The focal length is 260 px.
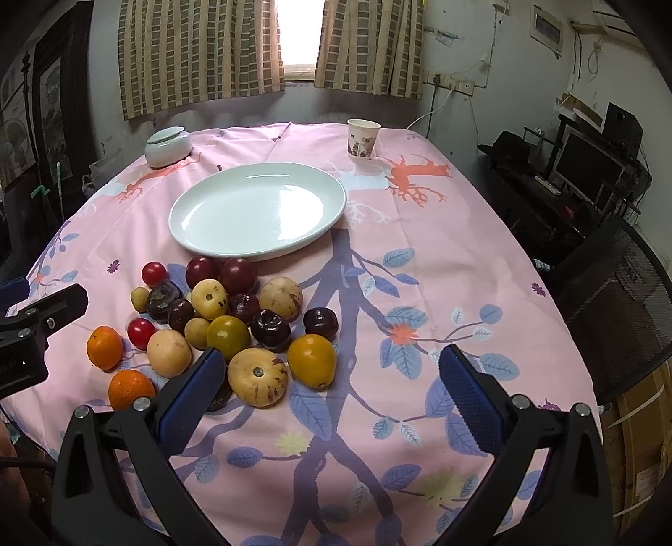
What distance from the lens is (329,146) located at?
585 mm

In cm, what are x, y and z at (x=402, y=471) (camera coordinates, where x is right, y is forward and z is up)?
(4.9, 13.6, -13.6)

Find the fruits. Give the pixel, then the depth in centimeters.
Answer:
(219, 303), 22.2 centimeters

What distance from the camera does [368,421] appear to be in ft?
0.577

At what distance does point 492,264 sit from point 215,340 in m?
0.331

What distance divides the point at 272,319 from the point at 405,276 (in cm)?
15.6

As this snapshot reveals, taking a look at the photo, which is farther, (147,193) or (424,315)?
(147,193)

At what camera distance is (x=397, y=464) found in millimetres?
141

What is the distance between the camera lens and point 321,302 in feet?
0.860

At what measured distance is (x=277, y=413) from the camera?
0.179 metres

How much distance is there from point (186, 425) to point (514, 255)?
16.39 inches

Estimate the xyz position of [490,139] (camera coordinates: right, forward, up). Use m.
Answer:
(0.869, 1.083, 0.742)

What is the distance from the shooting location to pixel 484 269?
0.290 metres

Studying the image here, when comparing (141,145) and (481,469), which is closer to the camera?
(481,469)

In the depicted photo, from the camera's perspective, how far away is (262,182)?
420 millimetres

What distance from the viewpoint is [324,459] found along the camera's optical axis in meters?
0.145

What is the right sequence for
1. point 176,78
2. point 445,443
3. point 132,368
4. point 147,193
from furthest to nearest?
point 176,78
point 147,193
point 132,368
point 445,443

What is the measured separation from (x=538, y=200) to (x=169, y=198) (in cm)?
117.9
